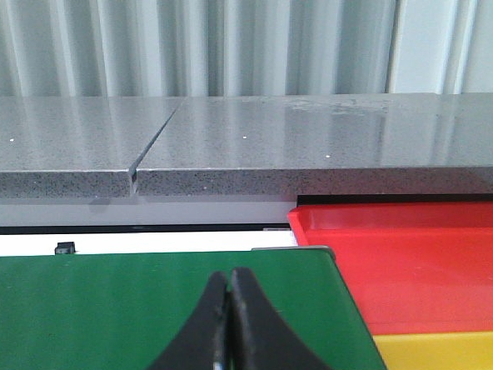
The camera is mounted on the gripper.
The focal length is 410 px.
The green conveyor belt, left or right of the fingertips, and how much? A rough figure will do.
13 cm to the left
The yellow tray at <437, 366>, left or right of the fingertips, and how much? A rough figure will do.
16 cm to the right
The red tray at <416, 262>, left or right of the fingertips, and how much? A rough figure will do.
22 cm to the right
Please tell me if, in the camera image, the end effector must shift up or down to be aimed at the green conveyor belt.
Down
In the tool frame, what's the up-or-down component of the offset to the yellow tray at <437, 366> from the tool axis? A rough figure will do.
17 cm down
